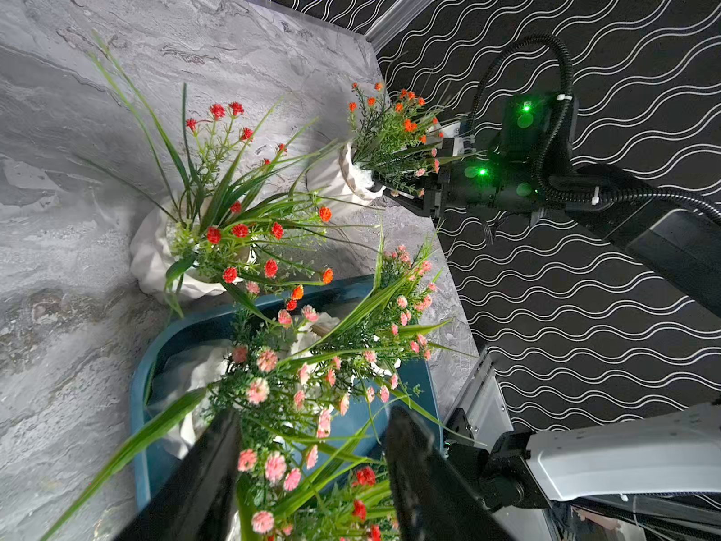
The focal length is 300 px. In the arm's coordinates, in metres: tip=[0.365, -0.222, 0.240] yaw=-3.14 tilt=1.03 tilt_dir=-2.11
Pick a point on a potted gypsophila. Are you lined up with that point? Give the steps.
Potted gypsophila: pixel (212, 237)
Where the gripper would land if lowered vertically: (189, 406)
Error right in the image ≈ -0.017 m (measured in the arm's xy plane; from this camera angle, the point appears right of the landing spot)
Error up in the image ≈ 0.078 m
Image right, in the arm's axes = (cos(yaw), sin(yaw)) = (cos(-3.14), sin(-3.14)) = (-1.000, -0.002)
Image up, in the arm's axes = (-sin(yaw), cos(yaw)) = (0.002, -1.000)
Move = error right * image right + error up * image up = -0.017 * (-1.000, -0.002) + 0.078 * (0.002, -1.000) = (0.017, -0.078) m
New position = tip + move = (0.365, -0.222) + (0.017, -0.078) = (0.382, -0.300) m
Length of the move = sqrt(0.017^2 + (-0.078)^2) = 0.080 m
Lined up (within 0.02 m)? 0.080 >= 0.02, so no
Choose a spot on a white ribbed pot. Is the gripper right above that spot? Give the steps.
White ribbed pot: pixel (338, 179)
Where the gripper would land if lowered vertically: (189, 406)
Error right in the image ≈ 0.185 m
Error up in the image ≈ 0.255 m
Image right, in the arm's axes = (cos(yaw), sin(yaw)) = (cos(-3.14), sin(-3.14)) = (-1.000, -0.002)
Image up, in the arm's axes = (-sin(yaw), cos(yaw)) = (0.002, -1.000)
Move = error right * image right + error up * image up = 0.185 * (-1.000, -0.002) + 0.255 * (0.002, -1.000) = (-0.184, -0.255) m
New position = tip + move = (0.365, -0.222) + (-0.184, -0.255) = (0.181, -0.477) m
Length of the move = sqrt((-0.184)^2 + (-0.255)^2) = 0.314 m
Lined up (within 0.02 m)? 0.314 >= 0.02, so no
